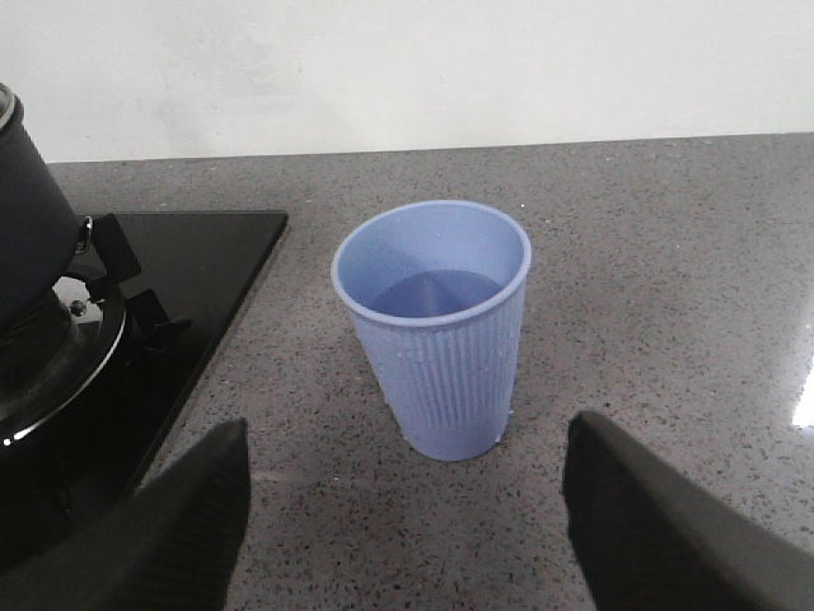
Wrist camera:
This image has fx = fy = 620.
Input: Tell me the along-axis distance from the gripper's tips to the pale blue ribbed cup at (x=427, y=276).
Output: About 7.4 inches along the axis.
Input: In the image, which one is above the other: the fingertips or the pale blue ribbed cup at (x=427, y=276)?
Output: In the image, the pale blue ribbed cup at (x=427, y=276) is above the fingertips.
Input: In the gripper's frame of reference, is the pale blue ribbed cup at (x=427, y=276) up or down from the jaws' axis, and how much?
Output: You'd move 1.1 inches down.
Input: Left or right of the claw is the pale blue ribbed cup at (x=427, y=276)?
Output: Should be right.
